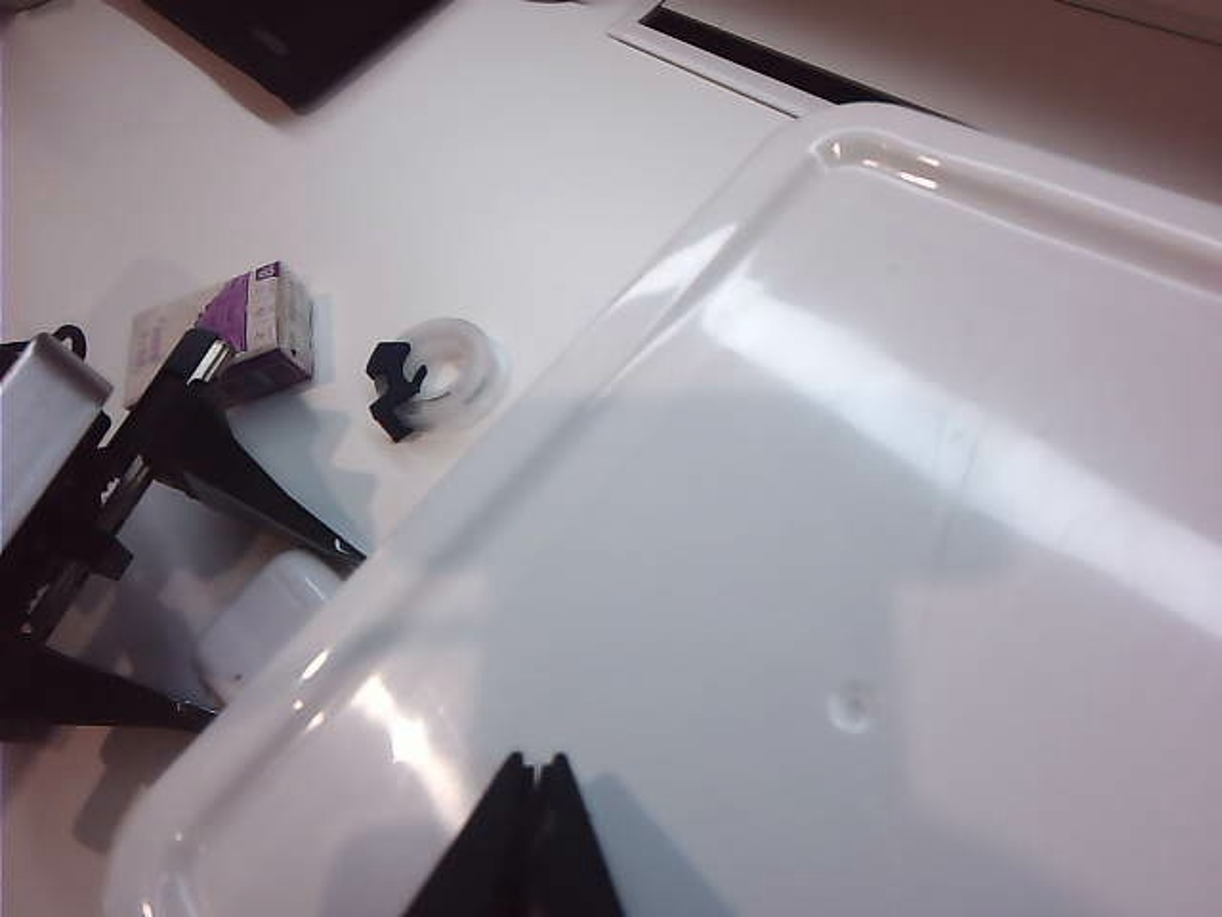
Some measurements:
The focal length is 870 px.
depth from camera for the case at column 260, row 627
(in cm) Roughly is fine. 31 cm from the camera.
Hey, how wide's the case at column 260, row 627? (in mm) About 25 mm, judging by the image.
